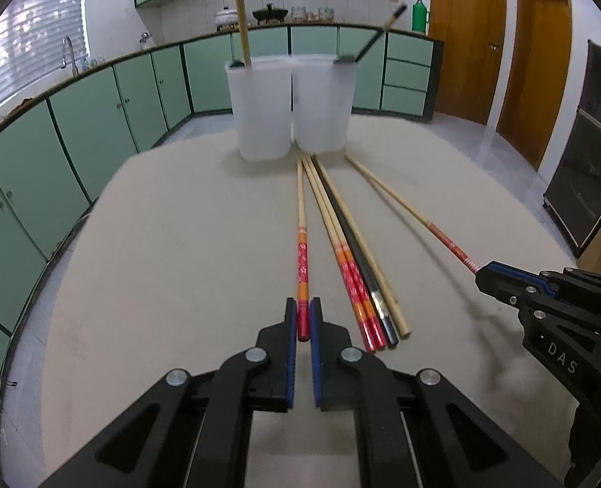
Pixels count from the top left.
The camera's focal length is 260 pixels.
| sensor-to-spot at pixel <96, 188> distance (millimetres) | 1065 |
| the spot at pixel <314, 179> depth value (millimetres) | 260 |
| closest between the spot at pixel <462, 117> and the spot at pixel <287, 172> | spot at pixel <287, 172> |
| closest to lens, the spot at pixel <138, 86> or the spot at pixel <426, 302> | spot at pixel <426, 302> |
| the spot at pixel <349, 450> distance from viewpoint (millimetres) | 101 |
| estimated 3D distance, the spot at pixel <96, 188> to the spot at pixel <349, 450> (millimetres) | 1582 |
